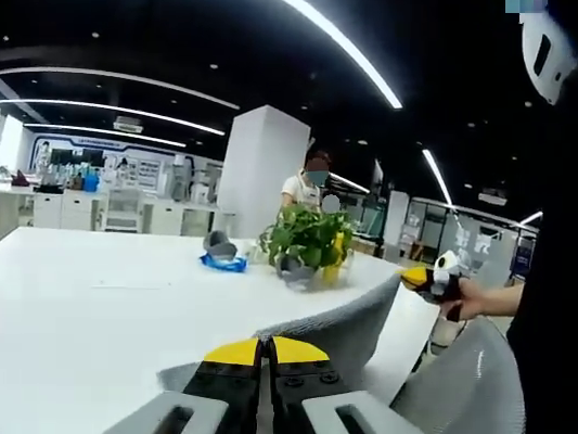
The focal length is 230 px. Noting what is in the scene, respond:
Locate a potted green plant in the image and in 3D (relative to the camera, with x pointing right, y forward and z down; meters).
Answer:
(307,245), at (0.069, 0.852, 0.107)

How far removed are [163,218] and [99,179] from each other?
1.324 meters

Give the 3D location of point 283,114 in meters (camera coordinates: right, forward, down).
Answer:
(-0.072, 3.721, -1.786)

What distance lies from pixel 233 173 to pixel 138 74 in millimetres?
2516

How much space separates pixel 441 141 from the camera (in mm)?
3190

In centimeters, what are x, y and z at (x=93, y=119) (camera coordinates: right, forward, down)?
(-486.5, 385.5, -263.3)

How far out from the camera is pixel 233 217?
11.614 feet

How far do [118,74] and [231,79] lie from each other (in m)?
2.009

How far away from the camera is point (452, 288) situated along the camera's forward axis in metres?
0.337

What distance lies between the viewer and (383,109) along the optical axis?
9.836ft

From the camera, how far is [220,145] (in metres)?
5.553

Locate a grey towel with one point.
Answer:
[339,323]

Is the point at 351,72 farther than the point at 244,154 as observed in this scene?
No

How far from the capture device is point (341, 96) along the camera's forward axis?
2996 mm

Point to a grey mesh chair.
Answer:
[469, 404]

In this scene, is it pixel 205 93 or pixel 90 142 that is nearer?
pixel 205 93

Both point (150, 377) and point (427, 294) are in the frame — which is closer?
point (150, 377)

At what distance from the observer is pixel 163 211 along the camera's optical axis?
8.337ft

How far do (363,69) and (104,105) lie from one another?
508.5cm

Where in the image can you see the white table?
[76,328]

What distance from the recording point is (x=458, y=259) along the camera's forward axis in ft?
1.206
